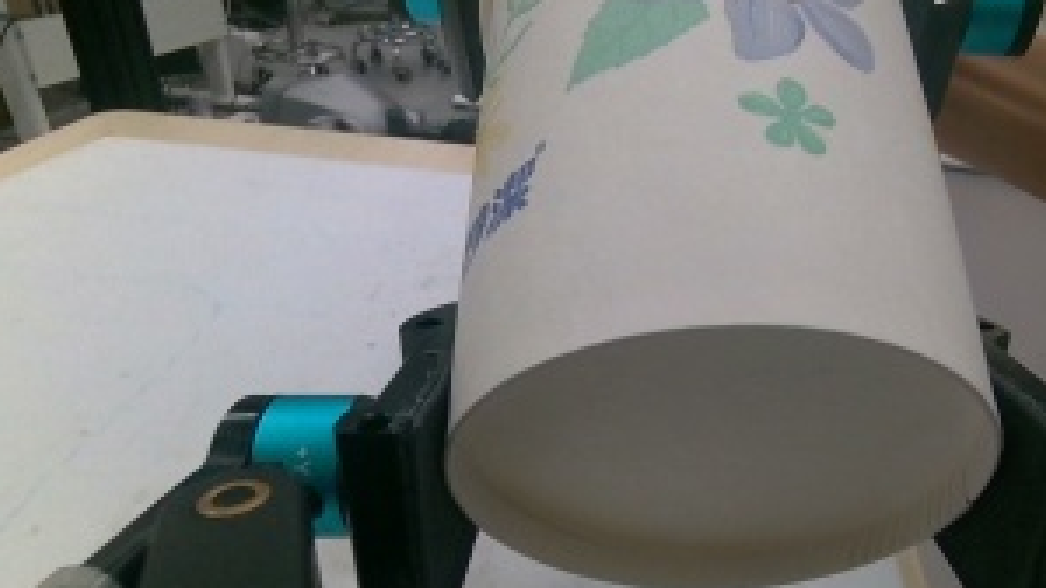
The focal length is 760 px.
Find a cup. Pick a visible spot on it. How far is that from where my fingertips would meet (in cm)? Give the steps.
Where the fingertips would meet: pixel (691, 400), depth ~ 11.4 cm
Cup: pixel (725, 246), depth ~ 6.5 cm
Ahead = object depth - fingertip depth = 6.5 - 11.4 = -4.9 cm
Right of the fingertips ~ -0.1 cm
Down from the fingertips ~ -1.6 cm
Total distance = sqrt(ahead**2 + right**2 + down**2) = sqrt((-4.9)**2 + (-0.1)**2 + (-1.6)**2) = 5.2 cm
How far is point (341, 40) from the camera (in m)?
3.182
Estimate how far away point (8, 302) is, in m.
0.354
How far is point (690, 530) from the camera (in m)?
0.084
